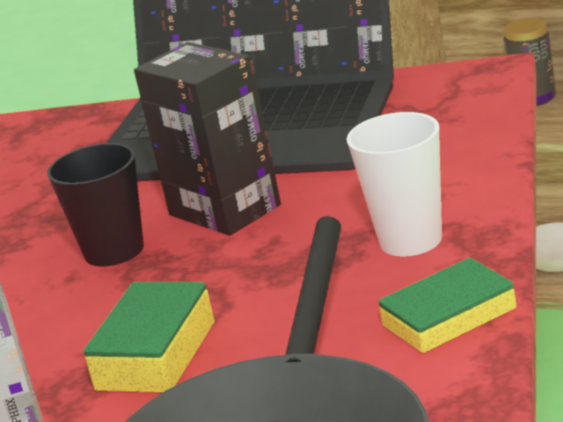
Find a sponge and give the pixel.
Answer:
(149, 337)

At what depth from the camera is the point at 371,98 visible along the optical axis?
1.691 metres

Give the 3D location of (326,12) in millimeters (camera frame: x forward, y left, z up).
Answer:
(1744, -50, 220)

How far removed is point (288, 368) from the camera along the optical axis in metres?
1.203

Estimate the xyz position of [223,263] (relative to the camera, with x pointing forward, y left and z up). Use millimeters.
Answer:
(1449, 53, -48)

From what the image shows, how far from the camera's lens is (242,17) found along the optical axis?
69.82 inches

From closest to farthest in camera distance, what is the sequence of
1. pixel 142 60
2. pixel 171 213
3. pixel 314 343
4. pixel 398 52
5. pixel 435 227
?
1. pixel 314 343
2. pixel 435 227
3. pixel 171 213
4. pixel 142 60
5. pixel 398 52

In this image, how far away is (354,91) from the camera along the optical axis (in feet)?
5.625

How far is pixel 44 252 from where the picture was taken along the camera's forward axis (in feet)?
5.038

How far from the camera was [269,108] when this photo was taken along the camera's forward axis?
171.7 cm

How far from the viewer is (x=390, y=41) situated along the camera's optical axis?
172.7 centimetres

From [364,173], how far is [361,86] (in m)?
0.371

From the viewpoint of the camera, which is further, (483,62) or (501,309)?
(483,62)

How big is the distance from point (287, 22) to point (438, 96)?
196mm

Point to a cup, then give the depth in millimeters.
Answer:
(400,179), 1353 millimeters

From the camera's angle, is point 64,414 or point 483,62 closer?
point 64,414

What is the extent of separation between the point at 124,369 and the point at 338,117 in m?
0.487

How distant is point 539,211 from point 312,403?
1.910 meters

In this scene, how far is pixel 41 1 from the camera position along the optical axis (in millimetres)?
4967
